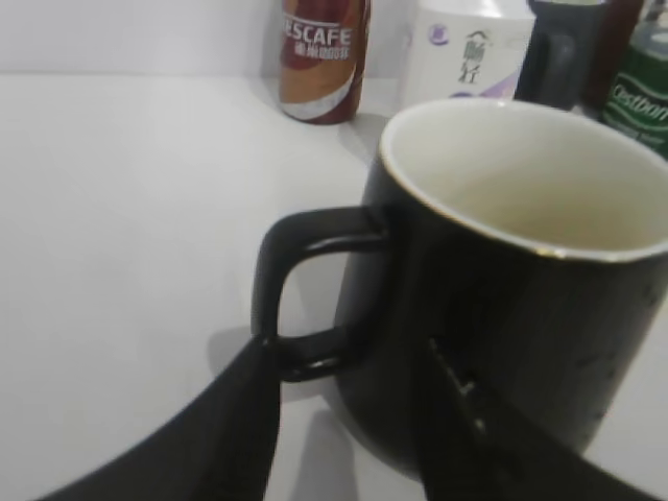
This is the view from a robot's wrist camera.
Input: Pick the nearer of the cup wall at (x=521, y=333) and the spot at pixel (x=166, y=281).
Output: The cup wall at (x=521, y=333).
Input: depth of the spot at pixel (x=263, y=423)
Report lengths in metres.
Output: ~0.099m.
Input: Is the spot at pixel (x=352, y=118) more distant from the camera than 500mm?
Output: No.
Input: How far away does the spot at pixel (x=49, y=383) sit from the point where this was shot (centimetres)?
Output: ~16.4cm.
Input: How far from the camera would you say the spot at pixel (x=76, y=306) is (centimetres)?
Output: ~19.2cm.
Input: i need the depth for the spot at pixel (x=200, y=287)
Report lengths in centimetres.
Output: ~20.6cm.
